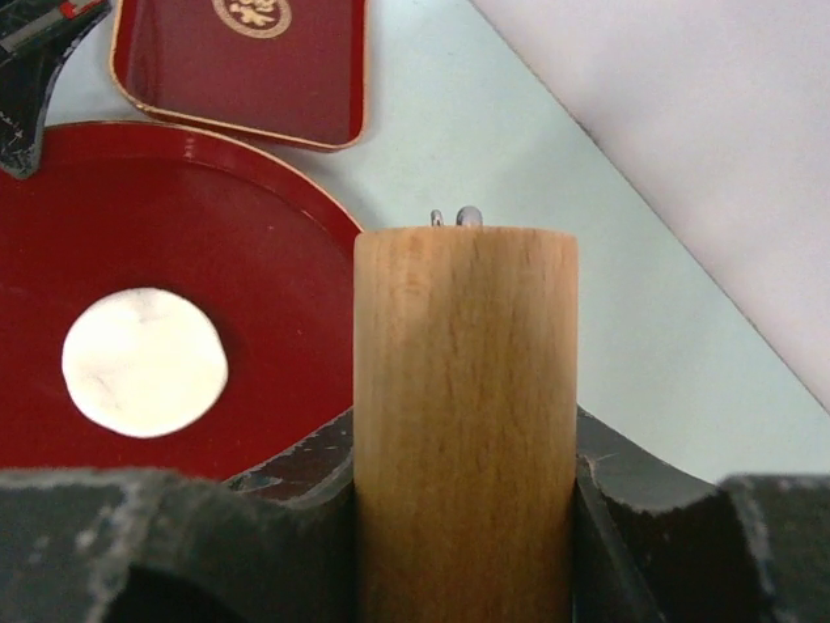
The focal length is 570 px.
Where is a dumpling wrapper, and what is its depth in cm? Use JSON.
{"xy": [145, 361], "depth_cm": 31.8}
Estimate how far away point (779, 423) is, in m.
0.577
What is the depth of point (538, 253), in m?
0.077
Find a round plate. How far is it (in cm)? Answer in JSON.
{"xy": [160, 207], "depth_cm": 35.4}
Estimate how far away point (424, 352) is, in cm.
7.3
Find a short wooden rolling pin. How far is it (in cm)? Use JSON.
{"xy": [465, 288], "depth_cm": 7.3}
